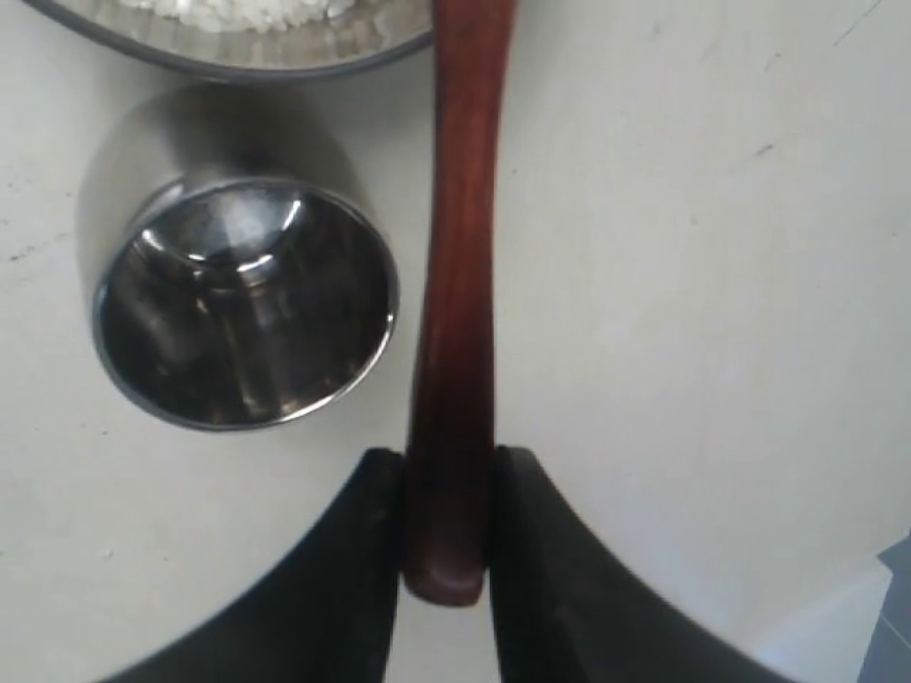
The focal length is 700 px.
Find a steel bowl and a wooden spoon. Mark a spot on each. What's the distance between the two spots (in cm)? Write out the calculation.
Steel bowl: pixel (377, 32), depth ≈ 15.2 cm
Wooden spoon: pixel (450, 441), depth ≈ 10.7 cm
Gap across the image ≈ 8.2 cm
Depth gap = 15.2 - 10.7 = 4.5 cm
Distance = √(gap across the image² + depth gap²) = √(8.2² + 4.5²) = 9.4 cm
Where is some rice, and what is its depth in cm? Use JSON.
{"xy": [214, 22], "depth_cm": 14.8}
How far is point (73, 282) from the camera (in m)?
0.215
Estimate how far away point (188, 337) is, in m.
0.183
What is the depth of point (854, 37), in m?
0.282
